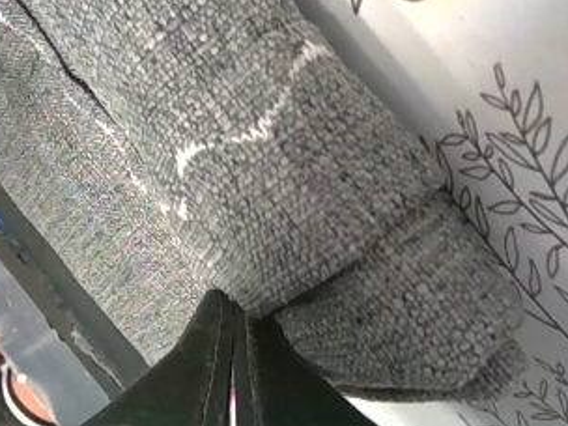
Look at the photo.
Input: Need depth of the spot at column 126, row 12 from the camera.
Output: 11.0 centimeters.
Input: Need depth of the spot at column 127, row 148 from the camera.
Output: 14.8 centimeters.
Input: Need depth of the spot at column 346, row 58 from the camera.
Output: 10.0 centimeters.
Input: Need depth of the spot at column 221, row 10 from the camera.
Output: 10.3 centimeters.
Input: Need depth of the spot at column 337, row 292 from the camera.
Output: 11.3 centimeters.
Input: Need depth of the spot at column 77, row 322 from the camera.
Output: 34.2 centimeters.
